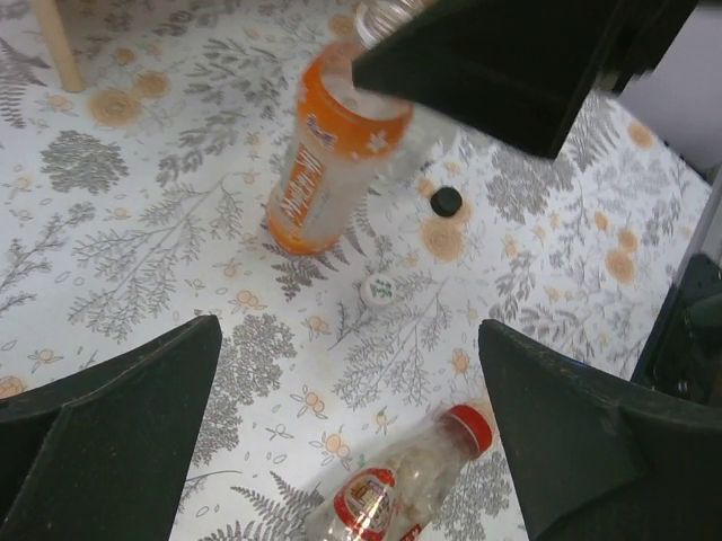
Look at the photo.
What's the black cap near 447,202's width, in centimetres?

About 3.3 cm.

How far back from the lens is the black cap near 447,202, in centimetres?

About 43.3 cm.

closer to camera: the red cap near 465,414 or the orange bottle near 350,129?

The orange bottle.

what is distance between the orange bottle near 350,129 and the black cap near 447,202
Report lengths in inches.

About 9.0 in.

